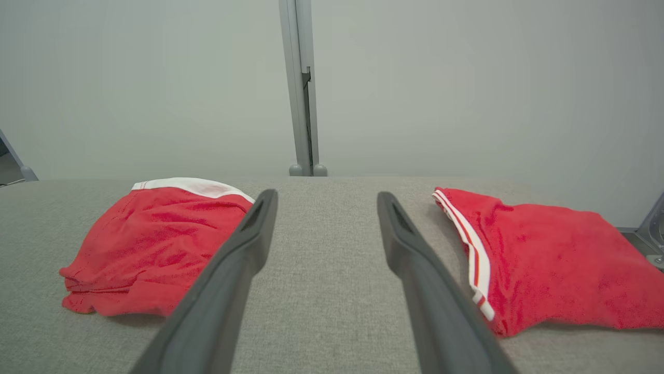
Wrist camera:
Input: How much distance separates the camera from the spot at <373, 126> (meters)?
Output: Close to 0.645 meters.
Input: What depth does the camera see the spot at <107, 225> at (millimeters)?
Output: The depth is 249 millimeters.
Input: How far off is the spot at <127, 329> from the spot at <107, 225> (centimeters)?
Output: Estimated: 10.9 centimeters.
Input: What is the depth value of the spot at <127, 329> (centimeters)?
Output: Close to 20.1 centimeters.
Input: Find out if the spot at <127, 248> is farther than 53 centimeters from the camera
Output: No.
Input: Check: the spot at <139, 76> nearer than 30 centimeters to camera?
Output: No.
